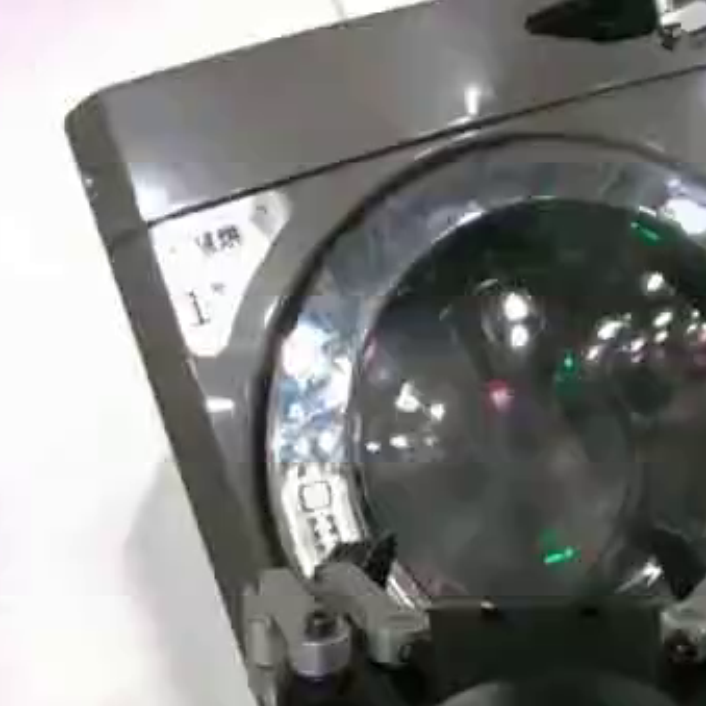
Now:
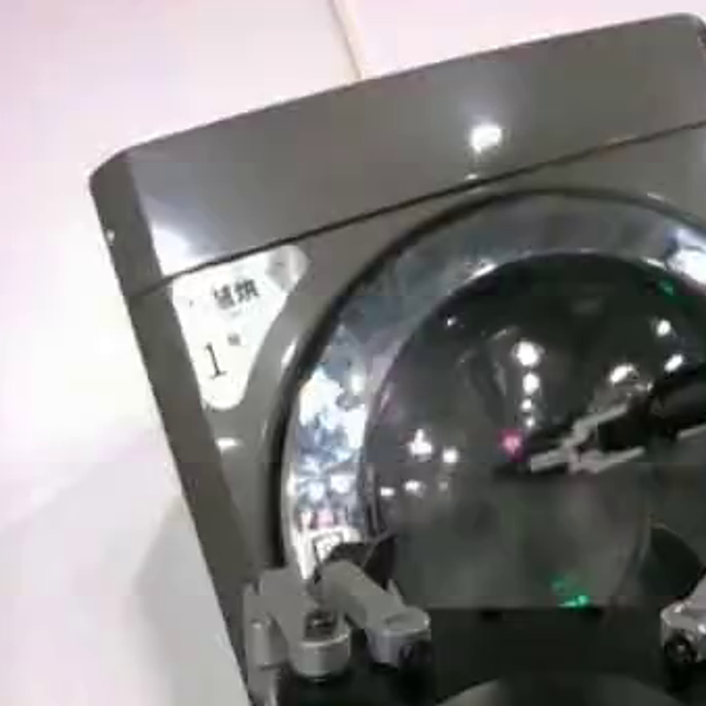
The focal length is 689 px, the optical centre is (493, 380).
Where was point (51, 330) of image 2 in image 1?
[33, 287]
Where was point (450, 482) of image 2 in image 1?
[438, 436]
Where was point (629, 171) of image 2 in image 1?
[620, 117]
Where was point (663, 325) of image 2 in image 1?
[655, 278]
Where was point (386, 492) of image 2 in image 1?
[372, 448]
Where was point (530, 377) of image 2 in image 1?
[518, 330]
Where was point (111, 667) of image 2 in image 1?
[104, 622]
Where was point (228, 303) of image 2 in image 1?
[210, 249]
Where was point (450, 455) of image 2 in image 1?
[438, 409]
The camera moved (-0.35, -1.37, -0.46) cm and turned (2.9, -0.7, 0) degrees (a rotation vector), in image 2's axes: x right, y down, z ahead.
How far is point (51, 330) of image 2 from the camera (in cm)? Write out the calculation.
Match in image 1: (33, 287)
Lens distortion: small
With the camera's turn undone = (33, 287) rotated by (-2.9, 0.7, 0) degrees = (48, 323)
Disparity in y = 323 - 330 = -7 px, too small to triangulate
Estimated depth: about 131.9 cm
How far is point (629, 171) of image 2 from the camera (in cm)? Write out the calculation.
Match in image 1: (620, 117)
Lens distortion: small
With the camera's turn undone = (620, 117) rotated by (-2.9, 0.7, 0) degrees = (626, 156)
Disparity in y = 156 - 171 = -15 px
Pixels from centre = 156 - 380 = -224 px
Depth = (focal length * move down - pixels from centre * move ahead) / disparity = (689 * (-1.37) - (-224) * (-0.46)) / (-15) = (-943.93 - 103.04) / (-15) = -1046.97 / (-15) = 69.8 cm
